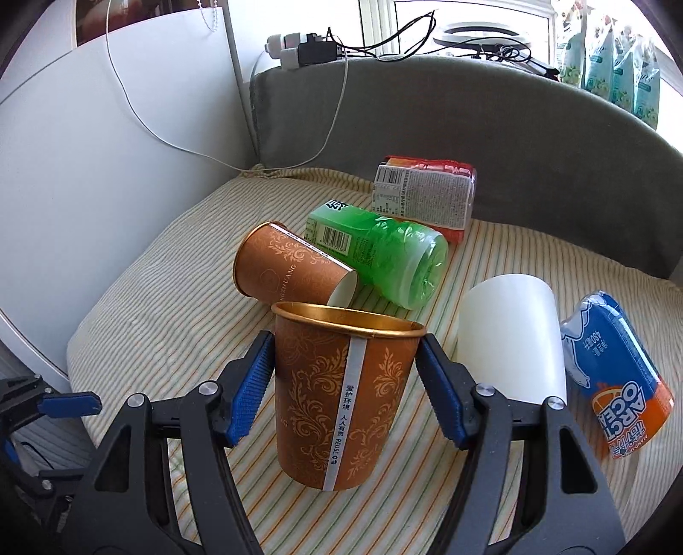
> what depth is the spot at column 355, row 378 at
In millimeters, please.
Looks like 87 mm.
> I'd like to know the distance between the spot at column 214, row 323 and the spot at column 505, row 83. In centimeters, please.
My estimate is 41.5 cm.
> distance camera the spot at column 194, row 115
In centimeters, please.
Maybe 37.2 cm.
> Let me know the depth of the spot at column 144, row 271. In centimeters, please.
It's 29.7 cm away.
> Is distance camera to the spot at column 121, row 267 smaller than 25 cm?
no
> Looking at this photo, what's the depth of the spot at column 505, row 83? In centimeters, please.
20.7 cm or so.
